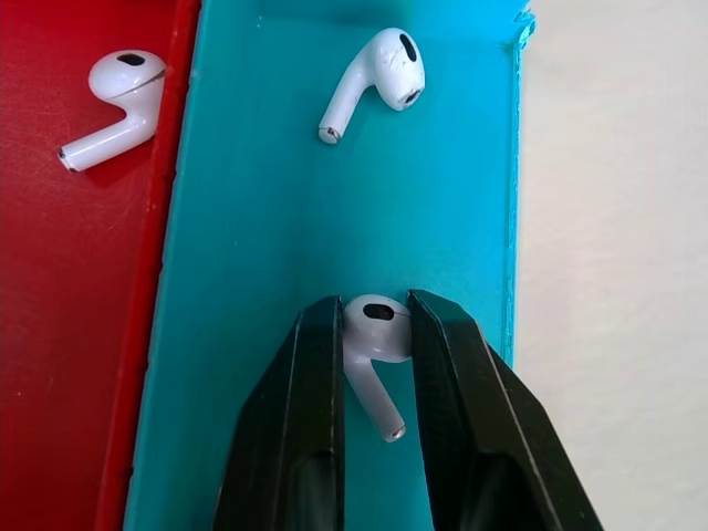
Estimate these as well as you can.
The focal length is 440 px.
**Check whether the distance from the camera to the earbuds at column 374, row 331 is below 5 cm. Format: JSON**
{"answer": false}

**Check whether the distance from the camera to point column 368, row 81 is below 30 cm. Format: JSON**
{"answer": true}

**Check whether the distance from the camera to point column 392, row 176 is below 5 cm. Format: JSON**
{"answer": false}

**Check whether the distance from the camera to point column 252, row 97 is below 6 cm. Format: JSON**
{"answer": false}

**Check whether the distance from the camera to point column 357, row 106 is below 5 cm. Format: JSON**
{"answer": false}

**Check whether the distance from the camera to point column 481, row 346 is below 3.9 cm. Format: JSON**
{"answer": false}

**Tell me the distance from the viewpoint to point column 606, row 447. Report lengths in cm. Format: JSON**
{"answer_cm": 10.9}

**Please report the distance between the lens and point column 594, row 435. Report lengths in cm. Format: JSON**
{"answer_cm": 11.0}

